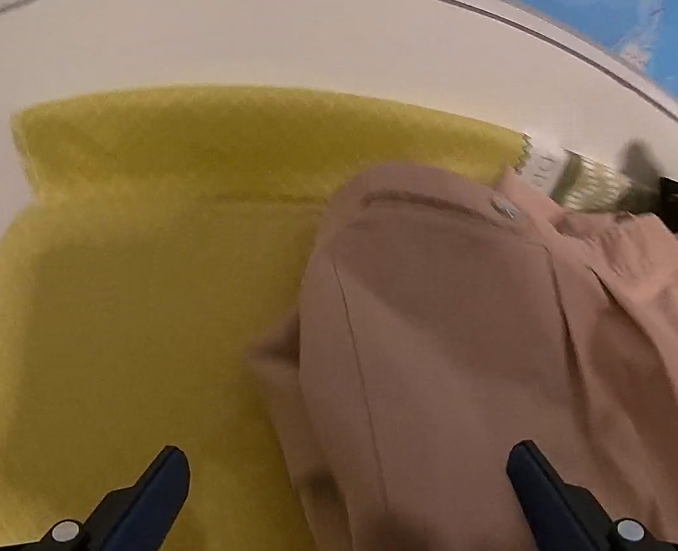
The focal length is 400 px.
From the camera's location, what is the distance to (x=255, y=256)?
0.237 meters

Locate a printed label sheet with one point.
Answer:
(542,165)

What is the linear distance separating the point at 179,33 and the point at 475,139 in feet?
0.770

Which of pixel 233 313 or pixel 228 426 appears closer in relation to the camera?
pixel 228 426

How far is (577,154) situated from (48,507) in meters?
0.470

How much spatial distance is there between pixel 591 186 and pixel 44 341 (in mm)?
466

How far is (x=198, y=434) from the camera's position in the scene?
159 millimetres

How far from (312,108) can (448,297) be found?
188mm

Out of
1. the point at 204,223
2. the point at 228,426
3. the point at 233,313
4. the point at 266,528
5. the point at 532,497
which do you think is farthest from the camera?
the point at 204,223

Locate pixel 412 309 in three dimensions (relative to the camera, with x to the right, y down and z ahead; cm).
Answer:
(2.6, 1.2, 13.7)

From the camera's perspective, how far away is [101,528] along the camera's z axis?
0.197 feet

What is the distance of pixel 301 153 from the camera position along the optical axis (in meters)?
0.288

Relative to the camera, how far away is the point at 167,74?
0.233 meters

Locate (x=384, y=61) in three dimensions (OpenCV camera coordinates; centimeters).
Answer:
(3.2, -15.5, 25.7)

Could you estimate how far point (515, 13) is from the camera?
0.228 metres

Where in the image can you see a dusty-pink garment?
(524,345)

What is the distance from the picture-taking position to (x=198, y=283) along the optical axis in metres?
0.216

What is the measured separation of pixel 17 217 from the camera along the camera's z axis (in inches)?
9.06

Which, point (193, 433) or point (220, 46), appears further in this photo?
point (220, 46)

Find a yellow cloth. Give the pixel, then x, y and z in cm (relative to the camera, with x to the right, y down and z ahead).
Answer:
(139, 291), at (-11.2, 0.6, 20.5)
